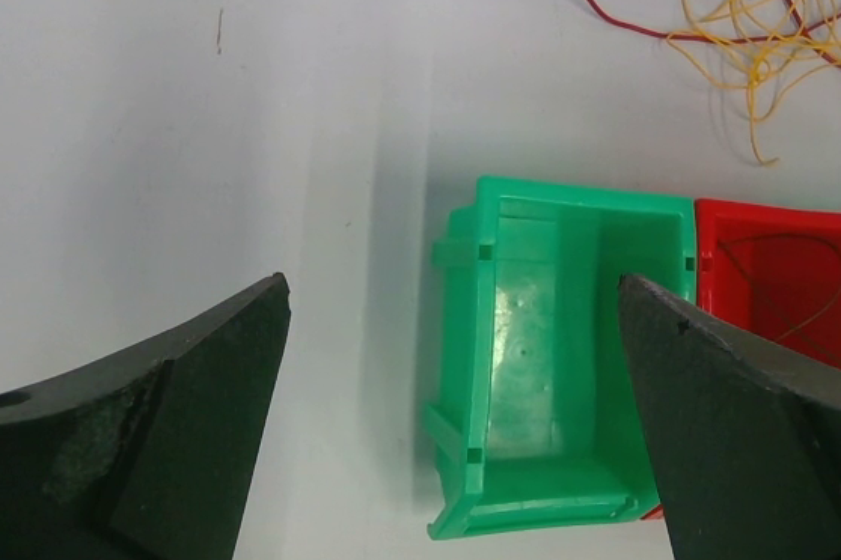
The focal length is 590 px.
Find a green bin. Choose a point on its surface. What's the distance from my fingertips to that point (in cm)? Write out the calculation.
Where the fingertips would meet: pixel (450, 283), depth ≈ 14.9 cm
Green bin: pixel (534, 428), depth ≈ 34.6 cm
Ahead = object depth - fingertip depth = 34.6 - 14.9 = 19.7 cm
Right of the fingertips ≈ 4.7 cm
Down from the fingertips ≈ 10.9 cm
Straight-line distance = sqrt(ahead^2 + right^2 + down^2) = sqrt(19.7^2 + 4.7^2 + 10.9^2) = 23.0 cm
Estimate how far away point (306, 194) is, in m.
0.319
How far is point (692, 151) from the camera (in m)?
0.402
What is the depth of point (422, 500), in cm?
32.5
